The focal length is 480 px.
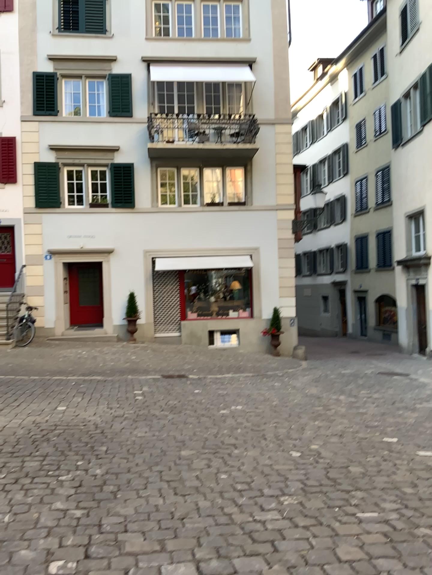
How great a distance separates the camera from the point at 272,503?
117 inches

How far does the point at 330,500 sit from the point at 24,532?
1811mm

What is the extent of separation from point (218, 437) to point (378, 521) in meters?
1.82

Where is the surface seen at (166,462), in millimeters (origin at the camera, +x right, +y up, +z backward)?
(-374, -1400, -3691)

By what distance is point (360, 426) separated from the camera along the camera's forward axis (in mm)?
4652

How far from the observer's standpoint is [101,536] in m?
2.56

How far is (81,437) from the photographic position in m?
4.30

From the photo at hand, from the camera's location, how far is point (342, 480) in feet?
11.0

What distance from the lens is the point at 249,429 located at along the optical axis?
462cm

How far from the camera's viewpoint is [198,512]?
2.86 metres

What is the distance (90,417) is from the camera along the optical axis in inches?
197

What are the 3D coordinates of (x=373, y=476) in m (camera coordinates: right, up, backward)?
(1.14, -1.41, -3.45)

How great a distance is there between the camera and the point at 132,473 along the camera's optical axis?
136 inches

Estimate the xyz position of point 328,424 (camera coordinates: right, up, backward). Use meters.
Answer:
(1.12, -1.42, -4.74)
